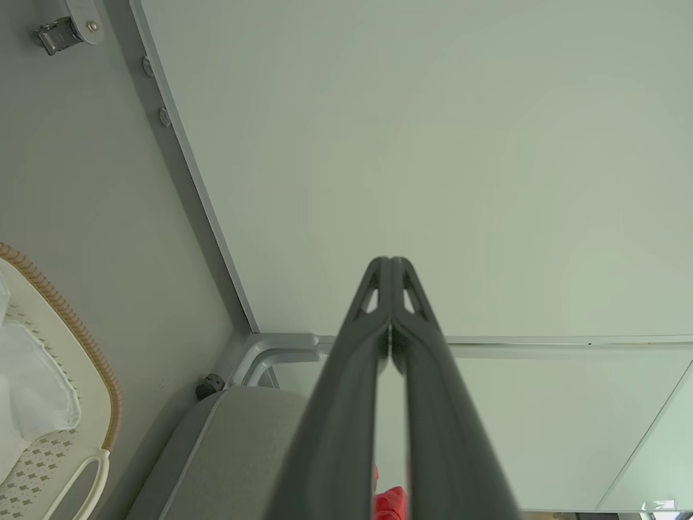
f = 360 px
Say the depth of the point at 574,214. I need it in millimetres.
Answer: 621 millimetres.
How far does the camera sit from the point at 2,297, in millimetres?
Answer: 370 millimetres.
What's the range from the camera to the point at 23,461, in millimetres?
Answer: 429 millimetres.
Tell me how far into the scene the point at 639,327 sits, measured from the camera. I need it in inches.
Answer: 29.2 inches.
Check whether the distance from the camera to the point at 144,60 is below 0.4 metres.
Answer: Nope.
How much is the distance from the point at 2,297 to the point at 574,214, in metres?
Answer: 0.828 metres.
